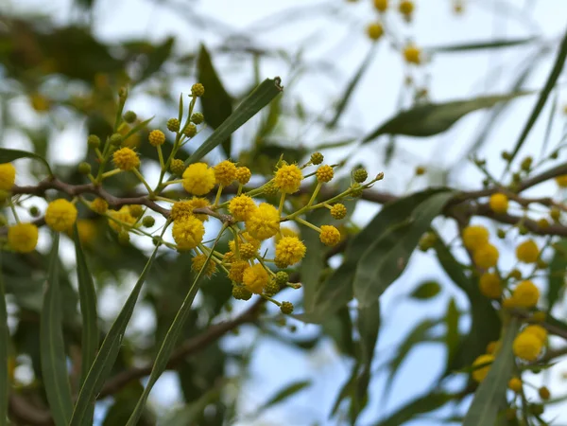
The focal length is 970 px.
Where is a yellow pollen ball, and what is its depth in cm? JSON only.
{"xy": [264, 221], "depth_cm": 28.0}
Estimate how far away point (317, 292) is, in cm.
35.5
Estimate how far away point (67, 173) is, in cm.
51.5
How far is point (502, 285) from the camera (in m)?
0.37
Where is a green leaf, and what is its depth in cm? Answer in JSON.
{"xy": [86, 312], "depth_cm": 33.1}
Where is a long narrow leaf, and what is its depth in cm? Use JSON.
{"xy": [239, 116], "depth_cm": 30.5}
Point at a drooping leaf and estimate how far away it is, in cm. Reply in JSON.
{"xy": [436, 116], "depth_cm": 41.6}
